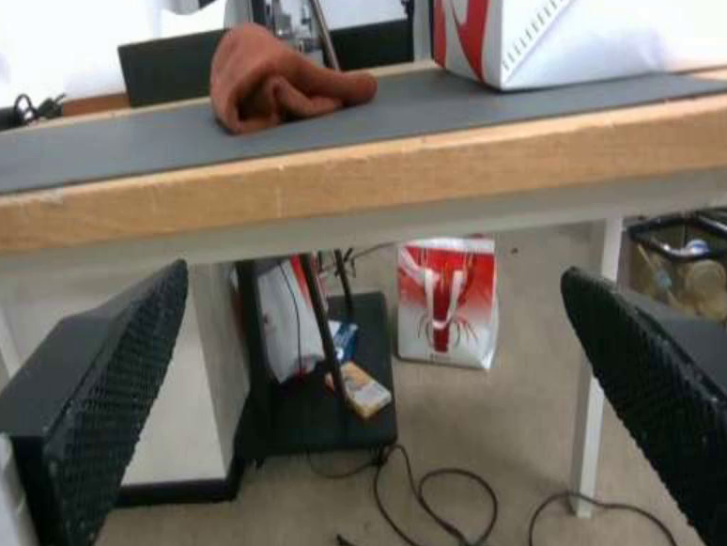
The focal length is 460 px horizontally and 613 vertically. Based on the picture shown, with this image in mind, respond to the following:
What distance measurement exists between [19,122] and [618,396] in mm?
961

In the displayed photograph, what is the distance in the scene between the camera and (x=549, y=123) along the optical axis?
0.860ft

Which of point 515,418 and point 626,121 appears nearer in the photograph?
point 626,121

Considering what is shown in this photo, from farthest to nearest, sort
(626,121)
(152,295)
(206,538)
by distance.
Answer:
(206,538) > (626,121) > (152,295)

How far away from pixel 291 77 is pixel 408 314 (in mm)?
1120

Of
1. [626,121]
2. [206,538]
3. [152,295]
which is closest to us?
[152,295]

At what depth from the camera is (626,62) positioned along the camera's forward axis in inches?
13.84

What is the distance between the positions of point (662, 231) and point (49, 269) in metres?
1.679

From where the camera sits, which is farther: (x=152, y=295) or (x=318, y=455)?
(x=318, y=455)

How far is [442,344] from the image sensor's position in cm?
144.3

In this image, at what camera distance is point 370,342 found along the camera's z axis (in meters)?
1.458

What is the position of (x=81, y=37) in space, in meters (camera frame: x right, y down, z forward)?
(-0.595, -0.373, 0.913)

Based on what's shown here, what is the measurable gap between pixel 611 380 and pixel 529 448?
115.3cm

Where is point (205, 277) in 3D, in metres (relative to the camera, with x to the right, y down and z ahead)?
(-0.348, 0.008, 0.986)

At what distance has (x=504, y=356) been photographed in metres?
1.445

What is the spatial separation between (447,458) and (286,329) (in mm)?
482

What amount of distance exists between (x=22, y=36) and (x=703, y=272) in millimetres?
1775

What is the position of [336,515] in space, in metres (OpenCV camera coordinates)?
(-0.064, 0.419, 1.064)

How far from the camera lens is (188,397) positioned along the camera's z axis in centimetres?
98.3

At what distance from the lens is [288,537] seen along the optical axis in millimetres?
1030

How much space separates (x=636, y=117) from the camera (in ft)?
0.820

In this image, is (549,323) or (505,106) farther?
(549,323)

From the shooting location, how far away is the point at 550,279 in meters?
1.749
